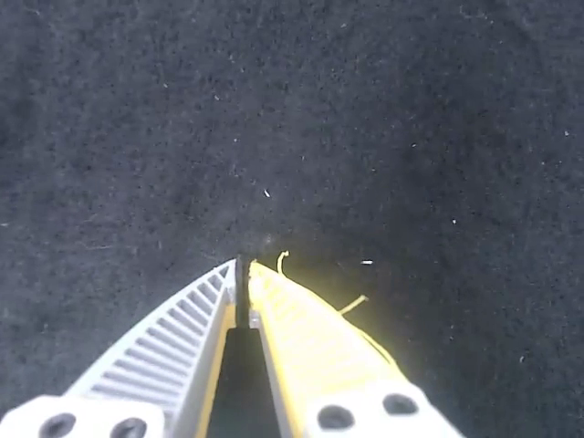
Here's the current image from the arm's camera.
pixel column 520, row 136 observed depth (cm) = 14.3
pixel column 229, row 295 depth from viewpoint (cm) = 11.2
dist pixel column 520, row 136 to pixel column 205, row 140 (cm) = 10.6
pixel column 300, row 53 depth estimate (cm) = 13.1
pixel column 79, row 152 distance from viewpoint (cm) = 12.0
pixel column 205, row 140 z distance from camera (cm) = 12.6
